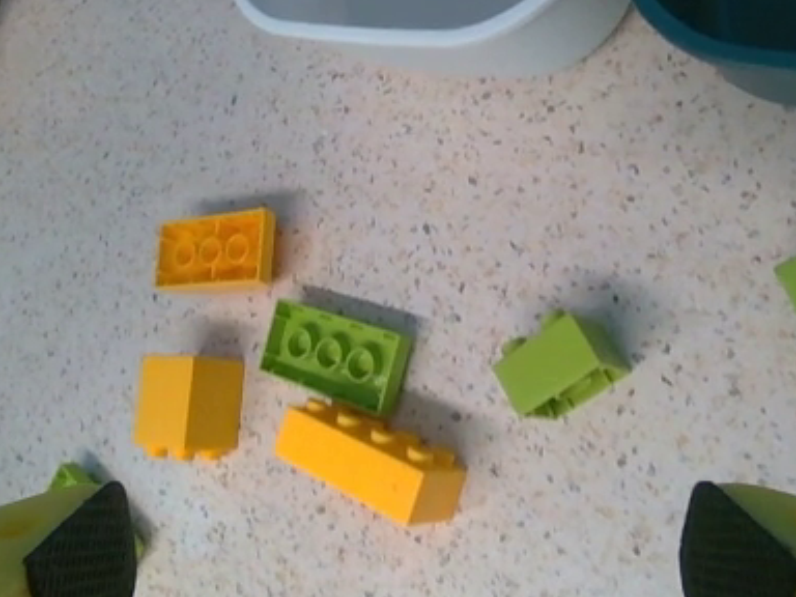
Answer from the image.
Please say distance from gripper finger tip until the loose legos near (336, 353). [cm] Return JSON.
=> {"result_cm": 23.5}
